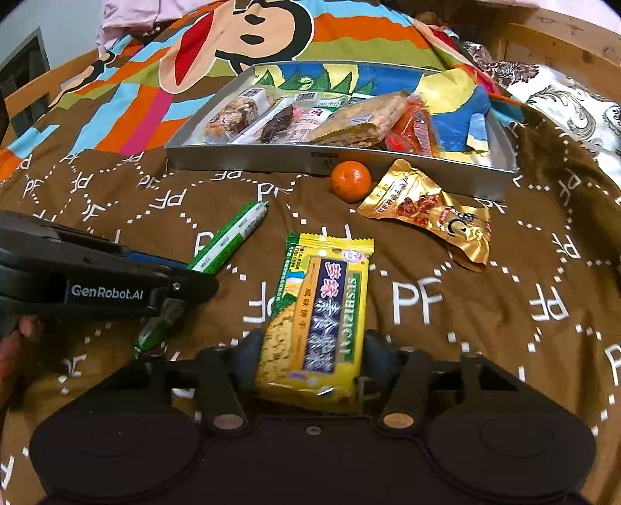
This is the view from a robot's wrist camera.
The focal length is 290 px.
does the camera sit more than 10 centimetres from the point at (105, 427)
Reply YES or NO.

NO

